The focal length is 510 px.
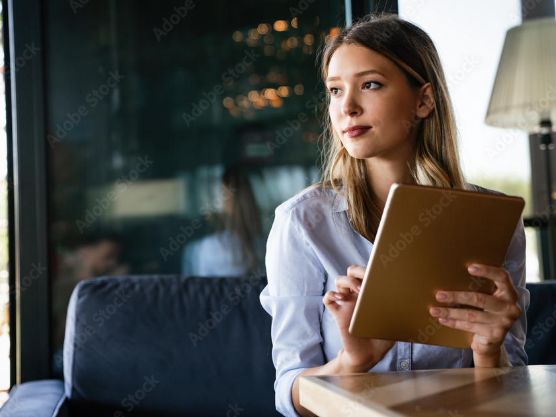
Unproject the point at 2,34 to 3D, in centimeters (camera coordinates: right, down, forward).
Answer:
(-98, -62, 179)

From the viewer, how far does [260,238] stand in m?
2.05

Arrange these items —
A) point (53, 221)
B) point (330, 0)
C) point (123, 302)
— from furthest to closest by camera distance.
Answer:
point (330, 0) > point (53, 221) > point (123, 302)

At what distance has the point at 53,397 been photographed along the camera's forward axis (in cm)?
134

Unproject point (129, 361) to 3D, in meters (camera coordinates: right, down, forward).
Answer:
(-0.41, 0.42, 1.40)

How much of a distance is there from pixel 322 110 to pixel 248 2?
0.53 m

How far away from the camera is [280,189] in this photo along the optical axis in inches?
82.0

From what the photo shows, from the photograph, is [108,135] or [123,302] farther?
[108,135]

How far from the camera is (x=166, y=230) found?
1949 millimetres

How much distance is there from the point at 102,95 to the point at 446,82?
1.24 metres

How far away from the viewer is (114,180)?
6.21ft

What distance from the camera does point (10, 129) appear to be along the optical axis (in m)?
1.77

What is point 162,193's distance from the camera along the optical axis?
1946 millimetres

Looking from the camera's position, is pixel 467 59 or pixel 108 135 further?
pixel 467 59

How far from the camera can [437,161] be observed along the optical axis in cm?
127

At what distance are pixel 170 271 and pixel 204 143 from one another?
517mm

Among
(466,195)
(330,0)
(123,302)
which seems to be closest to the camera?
(466,195)

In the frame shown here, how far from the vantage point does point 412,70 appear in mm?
1199

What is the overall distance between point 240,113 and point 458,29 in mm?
1090

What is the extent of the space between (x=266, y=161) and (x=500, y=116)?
0.91m

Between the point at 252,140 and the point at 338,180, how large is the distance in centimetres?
79

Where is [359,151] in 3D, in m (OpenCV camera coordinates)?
(0.18, -0.13, 1.15)

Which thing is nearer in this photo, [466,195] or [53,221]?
[466,195]
